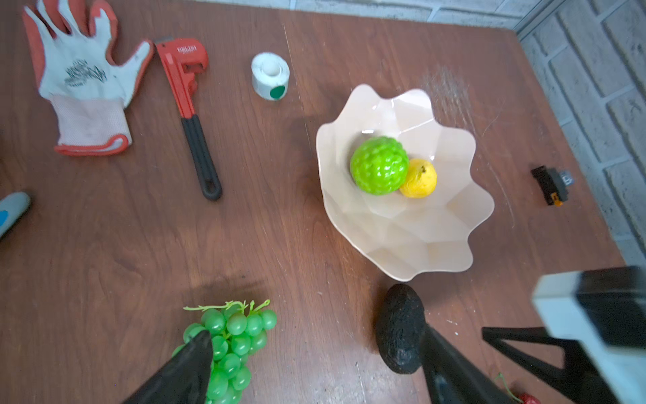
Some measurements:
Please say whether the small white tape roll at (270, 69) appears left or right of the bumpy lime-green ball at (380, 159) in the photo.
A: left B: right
A
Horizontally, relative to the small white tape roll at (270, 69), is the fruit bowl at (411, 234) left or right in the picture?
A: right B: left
A
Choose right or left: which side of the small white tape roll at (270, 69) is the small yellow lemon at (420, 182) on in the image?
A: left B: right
B
